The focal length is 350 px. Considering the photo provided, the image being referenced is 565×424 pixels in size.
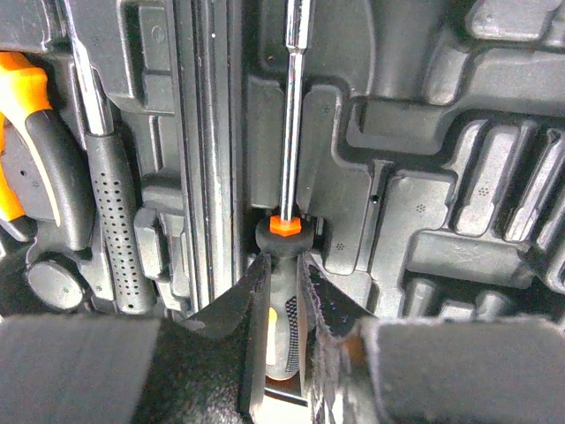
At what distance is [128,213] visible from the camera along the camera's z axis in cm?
16.3

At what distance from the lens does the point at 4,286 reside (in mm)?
204

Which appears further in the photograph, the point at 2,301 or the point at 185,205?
the point at 2,301

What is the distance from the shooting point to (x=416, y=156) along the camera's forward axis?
13.1 centimetres

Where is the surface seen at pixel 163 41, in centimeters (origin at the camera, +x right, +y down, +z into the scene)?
(-4.2, -6.0, 11.9)

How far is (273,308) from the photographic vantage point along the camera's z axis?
6.16 inches

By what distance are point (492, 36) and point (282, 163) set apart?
0.247 feet

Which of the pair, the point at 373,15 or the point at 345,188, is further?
the point at 345,188

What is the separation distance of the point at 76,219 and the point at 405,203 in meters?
0.151

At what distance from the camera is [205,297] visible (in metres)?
0.165

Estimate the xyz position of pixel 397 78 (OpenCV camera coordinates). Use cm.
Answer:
(3.9, -4.7, 11.8)

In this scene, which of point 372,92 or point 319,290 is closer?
point 319,290

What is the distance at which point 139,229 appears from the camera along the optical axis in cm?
15.9

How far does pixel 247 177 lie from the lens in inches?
5.41

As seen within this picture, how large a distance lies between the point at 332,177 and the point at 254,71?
0.153 ft

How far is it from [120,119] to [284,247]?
0.089 meters

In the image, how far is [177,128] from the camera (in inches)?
4.93

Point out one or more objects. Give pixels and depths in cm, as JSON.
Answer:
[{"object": "screwdriver", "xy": [290, 132], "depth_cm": 12.2}]
